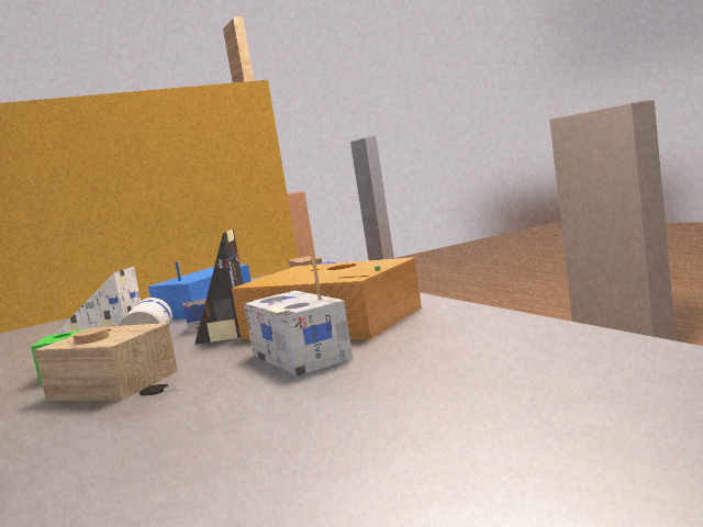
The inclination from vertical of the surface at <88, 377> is 0°.
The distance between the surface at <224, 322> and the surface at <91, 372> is 0.232 metres.
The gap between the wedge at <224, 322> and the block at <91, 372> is 0.117 metres.
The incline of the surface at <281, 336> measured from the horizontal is 90°.
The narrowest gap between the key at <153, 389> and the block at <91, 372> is 0.006 metres.
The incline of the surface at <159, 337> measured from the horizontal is 90°.
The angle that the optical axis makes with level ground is 8°.
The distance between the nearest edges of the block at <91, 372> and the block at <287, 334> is 0.093 metres.
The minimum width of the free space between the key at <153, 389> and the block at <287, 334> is 0.106 metres.
